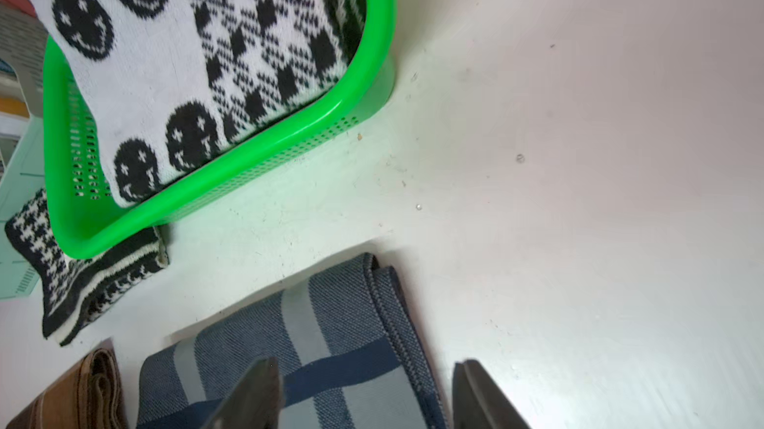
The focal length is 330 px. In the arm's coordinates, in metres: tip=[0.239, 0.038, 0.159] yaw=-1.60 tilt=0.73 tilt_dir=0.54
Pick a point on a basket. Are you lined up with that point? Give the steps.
Basket: pixel (69, 120)
Spot straight below the gripper: (471, 296)
Error right in the image ≈ -0.393 m
Error up in the image ≈ 0.151 m
Image right, in the arm's axes = (cos(yaw), sin(yaw)) = (cos(-1.60), sin(-1.60)) = (-0.029, -1.000)
Image up, in the arm's axes = (-sin(yaw), cos(yaw)) = (1.000, -0.029)
Move = error right × image right + error up × image up = -0.393 × (-0.029, -1.000) + 0.151 × (1.000, -0.029) = (0.162, 0.389) m
Target = tip + move = (0.239, 0.038) + (0.162, 0.389) = (0.401, 0.427) m
Distance to move = √(0.162² + 0.389²) = 0.421 m
Lined up (within 0.02 m)? 0.421 ≥ 0.02, so no
